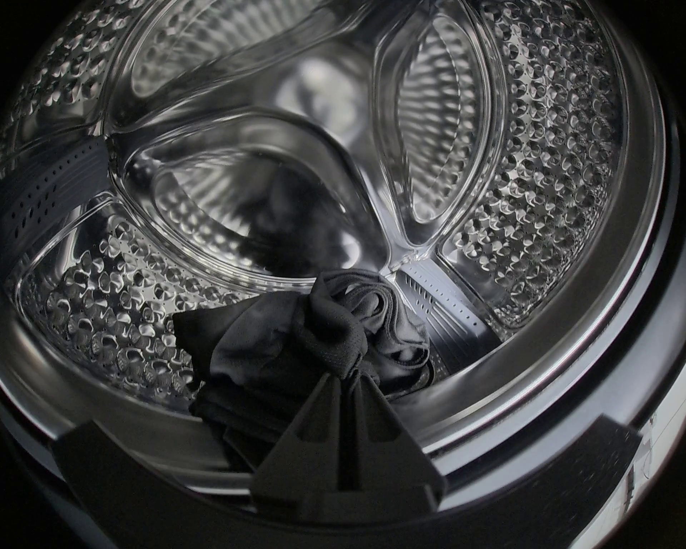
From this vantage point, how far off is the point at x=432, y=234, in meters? 0.274
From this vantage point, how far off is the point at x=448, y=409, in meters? 0.082
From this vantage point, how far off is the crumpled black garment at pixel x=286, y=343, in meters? 0.112
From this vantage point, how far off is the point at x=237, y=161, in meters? 0.157
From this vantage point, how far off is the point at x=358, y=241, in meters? 0.254
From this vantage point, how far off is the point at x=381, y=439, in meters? 0.049
